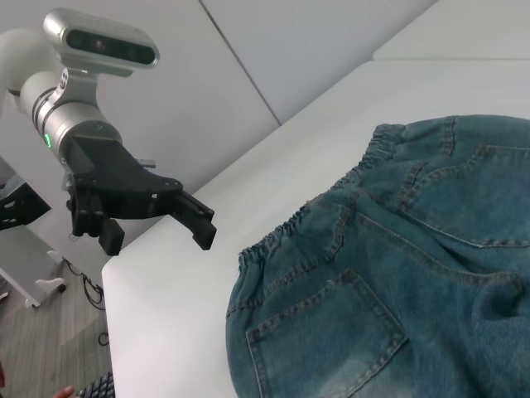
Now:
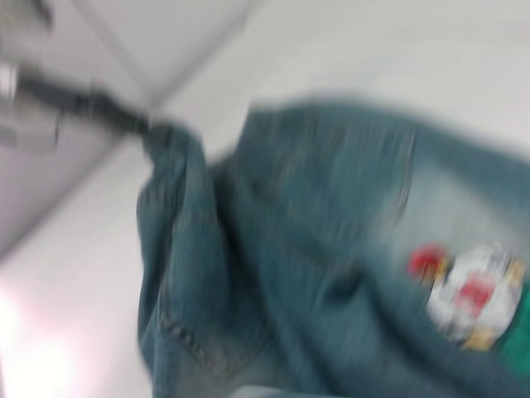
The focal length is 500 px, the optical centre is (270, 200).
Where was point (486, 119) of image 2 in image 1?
out of view
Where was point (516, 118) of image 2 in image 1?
out of view
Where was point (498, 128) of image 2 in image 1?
out of view
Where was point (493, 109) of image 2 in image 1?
out of view
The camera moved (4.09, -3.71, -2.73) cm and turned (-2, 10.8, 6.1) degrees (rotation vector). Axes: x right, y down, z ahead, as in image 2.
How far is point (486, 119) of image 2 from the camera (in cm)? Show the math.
Match in image 1: out of view, so can't triangulate
Depth by eye ≈ 44.3 cm
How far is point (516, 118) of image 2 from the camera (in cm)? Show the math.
Match in image 1: out of view, so can't triangulate
Depth by eye ≈ 42.3 cm
